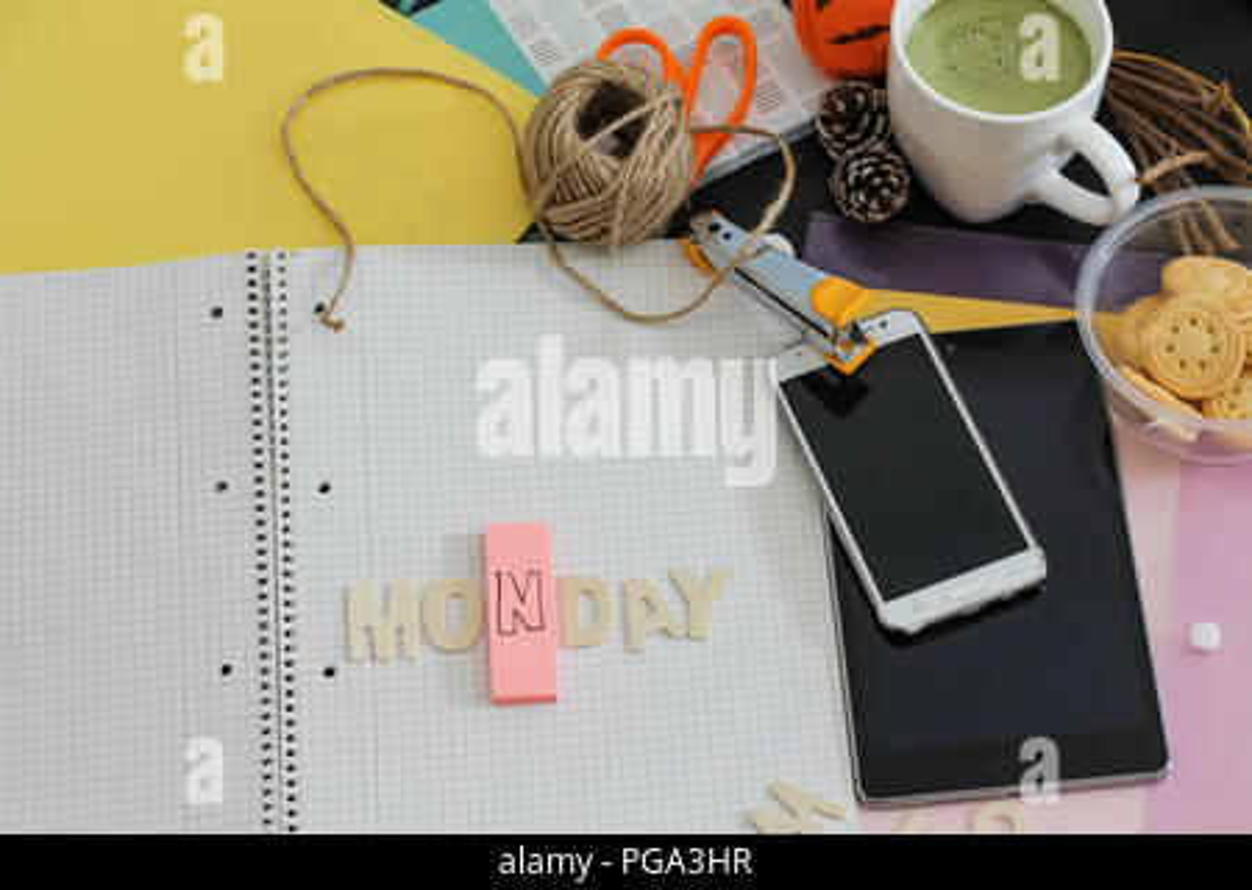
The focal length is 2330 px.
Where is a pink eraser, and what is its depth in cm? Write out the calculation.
Location: (521, 613)
Endpoints: (518, 524), (524, 702)
Apparent size = √((524 − 518)² + (702 − 524)²) = 178 px
Real size ≈ 7.3 cm
Distance = focal length × real size / apparent size = 2330 × 7.3 / 178 = 95.6 cm
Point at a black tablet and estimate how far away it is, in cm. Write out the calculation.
Location: (1030, 635)
Endpoints: (980, 791), (1069, 324)
Apparent size = √((1069 − 980)² + (791 − 324)²) = 475 px
Real size ≈ 19.7 cm
Distance = focal length × real size / apparent size = 2330 × 19.7 / 475 = 96.6 cm
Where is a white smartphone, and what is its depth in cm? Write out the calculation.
Location: (908, 476)
Endpoints: (811, 346), (977, 607)
Apparent size = √((977 − 811)² + (607 − 346)²) = 309 px
Real size ≈ 12.9 cm
Distance = focal length × real size / apparent size = 2330 × 12.9 / 309 = 97.3 cm
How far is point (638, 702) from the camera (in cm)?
96.2
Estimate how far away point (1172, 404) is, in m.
0.96
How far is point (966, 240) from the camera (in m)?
1.01
